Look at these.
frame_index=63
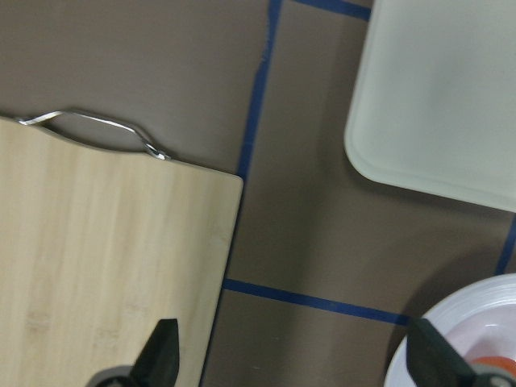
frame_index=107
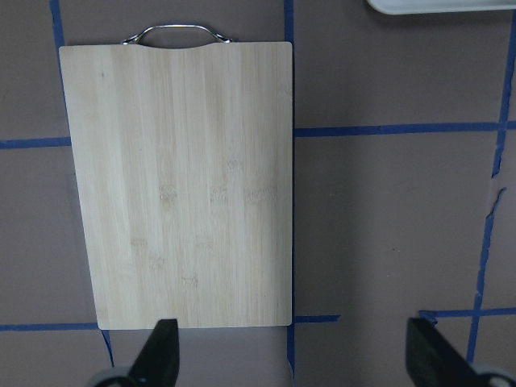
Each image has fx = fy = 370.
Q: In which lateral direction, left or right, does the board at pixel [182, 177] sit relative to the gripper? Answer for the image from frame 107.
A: Left.
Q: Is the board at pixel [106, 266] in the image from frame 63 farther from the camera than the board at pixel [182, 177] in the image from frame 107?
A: No.
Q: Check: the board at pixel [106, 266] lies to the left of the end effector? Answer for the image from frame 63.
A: Yes.
